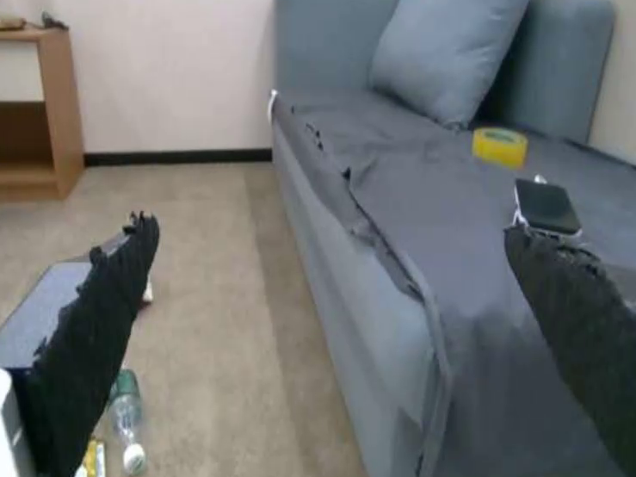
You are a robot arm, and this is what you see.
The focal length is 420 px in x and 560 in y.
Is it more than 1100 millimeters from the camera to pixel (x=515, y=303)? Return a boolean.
false
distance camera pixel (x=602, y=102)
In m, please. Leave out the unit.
1.150
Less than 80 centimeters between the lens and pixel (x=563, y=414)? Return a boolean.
true
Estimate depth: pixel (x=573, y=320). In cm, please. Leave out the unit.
9.8
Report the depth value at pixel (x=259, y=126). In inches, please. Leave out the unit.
74.7
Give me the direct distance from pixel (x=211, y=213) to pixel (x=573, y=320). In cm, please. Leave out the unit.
145.6
